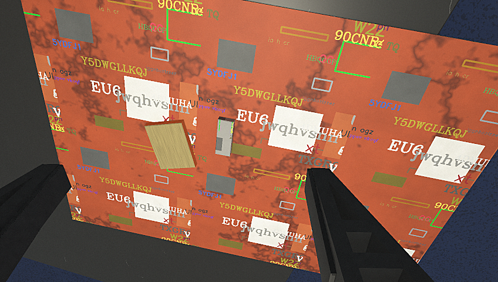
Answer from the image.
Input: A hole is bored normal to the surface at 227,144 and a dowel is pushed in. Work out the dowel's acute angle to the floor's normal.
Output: About 2°
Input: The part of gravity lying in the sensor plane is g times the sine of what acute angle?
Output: About 33°
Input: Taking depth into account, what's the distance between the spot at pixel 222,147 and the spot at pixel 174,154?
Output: About 7.1 centimetres
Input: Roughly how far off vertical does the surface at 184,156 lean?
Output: About 90°
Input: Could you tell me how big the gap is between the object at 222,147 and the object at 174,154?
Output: About 3.4 centimetres
